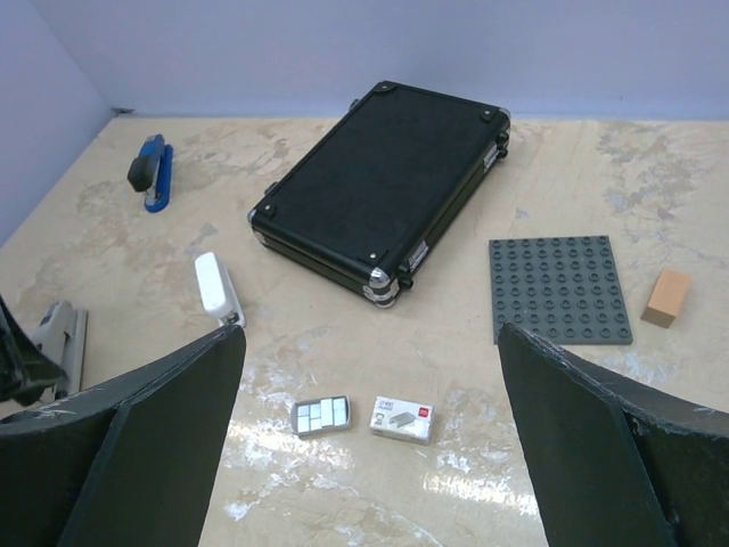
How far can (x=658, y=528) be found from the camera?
0.069 meters

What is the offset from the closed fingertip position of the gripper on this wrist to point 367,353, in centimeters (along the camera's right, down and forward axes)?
(-0.5, 5.9, 32.1)

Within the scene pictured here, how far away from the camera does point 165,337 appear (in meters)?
0.532

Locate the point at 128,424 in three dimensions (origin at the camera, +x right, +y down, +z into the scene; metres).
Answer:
(-0.044, 0.026, 0.080)

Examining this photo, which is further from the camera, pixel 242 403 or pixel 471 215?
pixel 471 215

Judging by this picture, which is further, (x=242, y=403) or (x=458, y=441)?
(x=242, y=403)

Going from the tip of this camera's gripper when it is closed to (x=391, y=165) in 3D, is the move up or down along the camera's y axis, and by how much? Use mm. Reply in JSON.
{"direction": "up", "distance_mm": 155}

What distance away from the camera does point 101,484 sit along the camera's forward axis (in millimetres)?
73

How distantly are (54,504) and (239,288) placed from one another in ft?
1.653

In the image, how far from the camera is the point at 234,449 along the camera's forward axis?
0.440 m

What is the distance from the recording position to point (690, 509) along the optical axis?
6.2 centimetres

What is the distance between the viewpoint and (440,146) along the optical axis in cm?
53.9

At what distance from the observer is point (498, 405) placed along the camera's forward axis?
0.416 m

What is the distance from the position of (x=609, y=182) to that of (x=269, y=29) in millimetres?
517

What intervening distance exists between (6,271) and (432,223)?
63.2cm

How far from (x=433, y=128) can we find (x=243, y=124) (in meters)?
0.358

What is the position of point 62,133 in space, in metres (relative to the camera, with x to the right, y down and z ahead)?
(-0.562, -0.265, 0.799)

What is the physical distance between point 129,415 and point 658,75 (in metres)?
0.694

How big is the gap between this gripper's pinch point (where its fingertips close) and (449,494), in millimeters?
294

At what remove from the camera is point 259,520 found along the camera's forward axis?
40.0 cm

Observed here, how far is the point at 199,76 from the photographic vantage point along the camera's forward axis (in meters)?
0.757

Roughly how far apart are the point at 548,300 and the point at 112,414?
0.438m

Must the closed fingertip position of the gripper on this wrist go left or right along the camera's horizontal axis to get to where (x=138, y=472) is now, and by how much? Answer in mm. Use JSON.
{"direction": "left", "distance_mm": 43}

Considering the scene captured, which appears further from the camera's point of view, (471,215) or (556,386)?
(471,215)

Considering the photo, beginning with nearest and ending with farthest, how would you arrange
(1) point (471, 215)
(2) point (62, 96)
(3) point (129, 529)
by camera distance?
(3) point (129, 529) < (1) point (471, 215) < (2) point (62, 96)

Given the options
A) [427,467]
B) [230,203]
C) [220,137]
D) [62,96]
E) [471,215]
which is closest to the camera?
[427,467]

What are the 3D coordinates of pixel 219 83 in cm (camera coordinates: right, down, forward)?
(-26.4, -33.6, 76.0)
